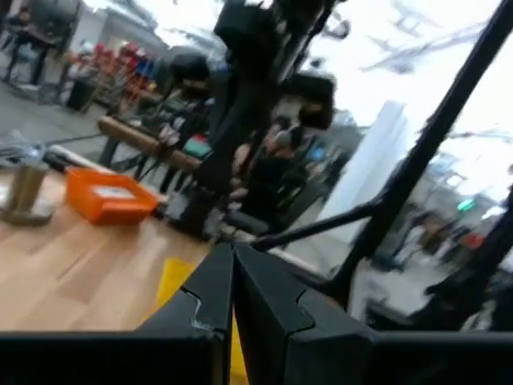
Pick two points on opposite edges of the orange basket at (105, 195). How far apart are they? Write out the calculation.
Real size ≈ 16.9 cm
Opposite edges: (66, 192), (155, 207)
Size in pixels = √((155 − 66)² + (207 − 192)²) = 90 px
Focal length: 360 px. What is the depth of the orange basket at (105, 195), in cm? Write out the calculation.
Depth = focal length × real size ÷ size in pixels = 360 × 16.9 ÷ 90 = 67.6 cm
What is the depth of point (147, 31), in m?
4.635
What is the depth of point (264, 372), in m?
0.072
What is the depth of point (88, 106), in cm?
491.6
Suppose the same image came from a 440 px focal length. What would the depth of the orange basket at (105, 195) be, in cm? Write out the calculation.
Depth = focal length × real size ÷ size in pixels = 440 × 16.9 ÷ 90 = 82.6 cm
